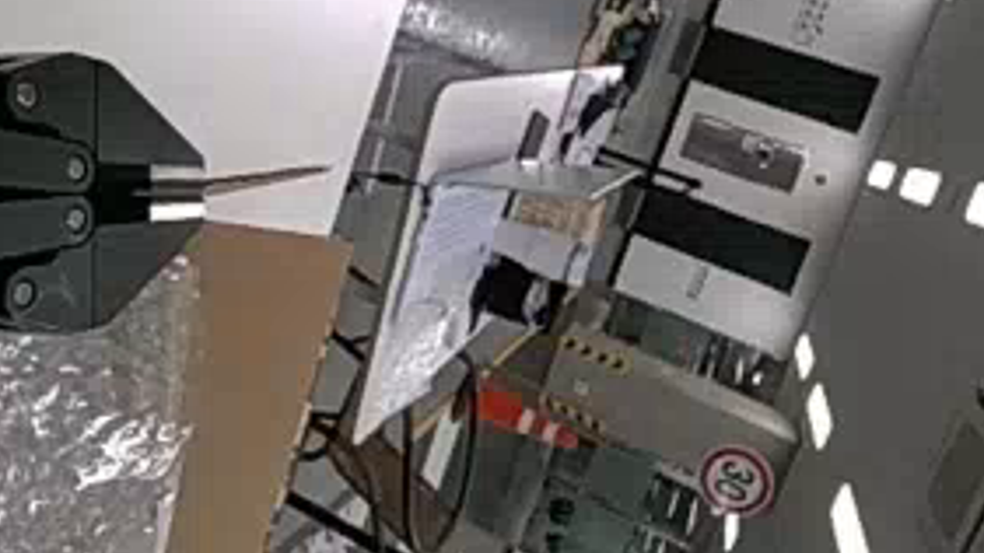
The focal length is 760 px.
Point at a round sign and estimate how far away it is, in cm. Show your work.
Location: (737, 481)
Opposite edges: (702, 481), (772, 481)
Size in pixels = 772 − 702 = 70 px
Actual size ≈ 41.9 cm
Distance = focal length × actual size ÷ size in pixels = 760 × 41.9 ÷ 70 = 454.9 cm
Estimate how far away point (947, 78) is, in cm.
754.4
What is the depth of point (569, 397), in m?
8.196
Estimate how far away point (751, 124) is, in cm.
989.1
